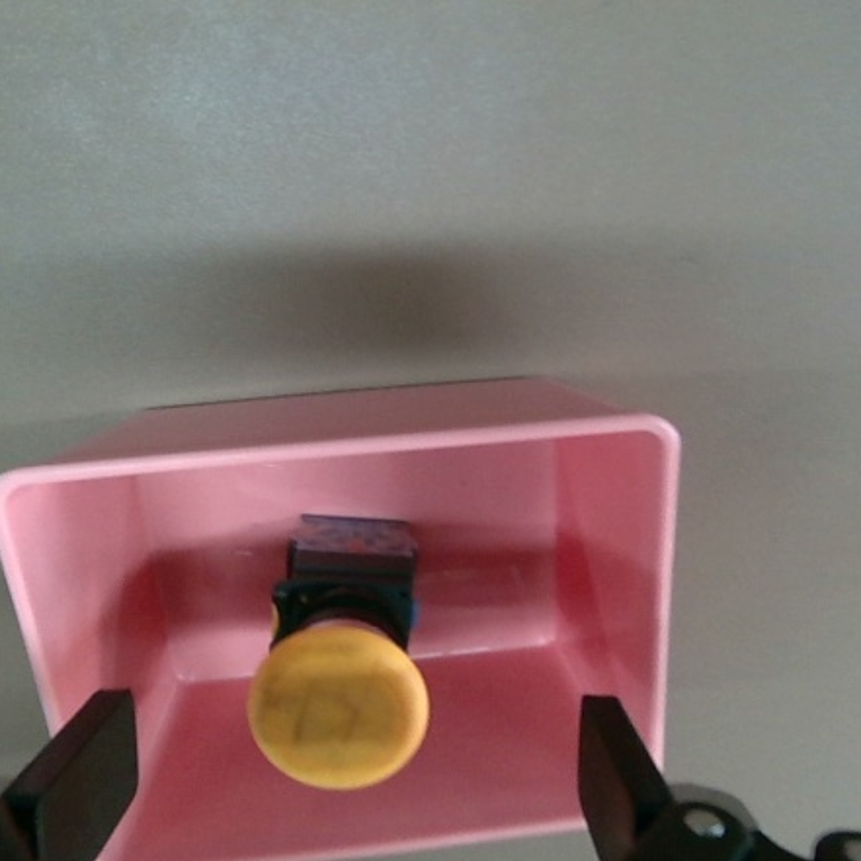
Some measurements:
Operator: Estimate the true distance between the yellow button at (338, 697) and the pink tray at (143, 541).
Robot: That's roughly 97 millimeters.
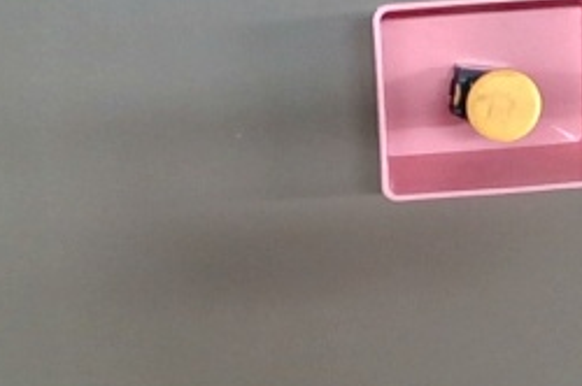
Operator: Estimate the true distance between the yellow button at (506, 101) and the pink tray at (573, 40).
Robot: That's roughly 105 millimeters.
